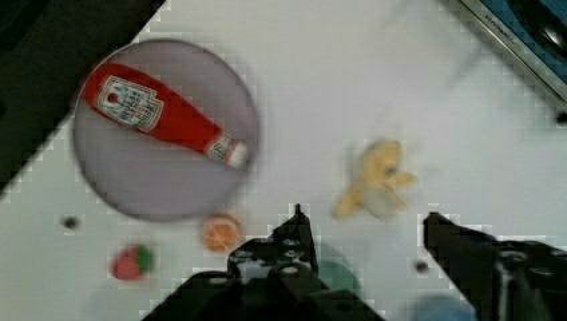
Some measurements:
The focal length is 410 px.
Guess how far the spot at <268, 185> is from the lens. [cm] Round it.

58 cm.

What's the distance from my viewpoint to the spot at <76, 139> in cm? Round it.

57 cm.

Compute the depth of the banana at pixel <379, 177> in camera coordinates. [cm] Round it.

58 cm.

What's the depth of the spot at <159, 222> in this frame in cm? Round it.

58 cm.

